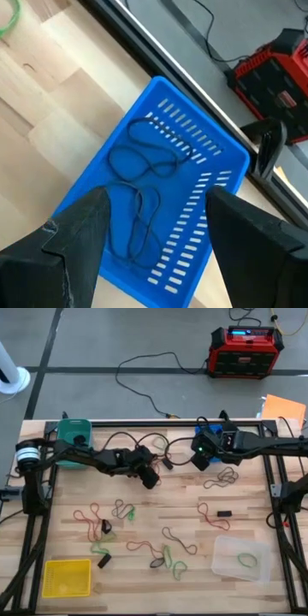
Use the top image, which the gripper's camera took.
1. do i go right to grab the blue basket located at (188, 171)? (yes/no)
yes
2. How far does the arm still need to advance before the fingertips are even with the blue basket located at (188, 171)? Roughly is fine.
roughly 16 centimeters
